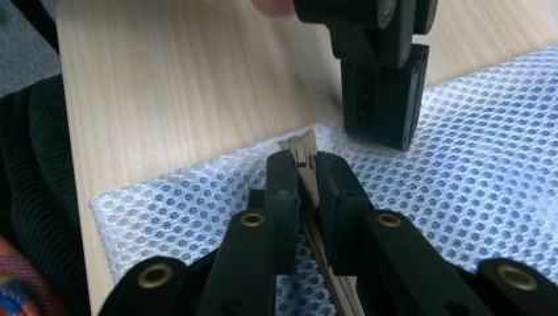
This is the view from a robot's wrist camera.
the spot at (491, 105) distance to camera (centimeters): 12.1
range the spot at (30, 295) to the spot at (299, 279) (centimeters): 10.4
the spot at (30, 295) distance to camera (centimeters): 11.0
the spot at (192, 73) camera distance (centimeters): 13.2
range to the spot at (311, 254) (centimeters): 9.7
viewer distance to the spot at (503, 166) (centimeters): 11.2
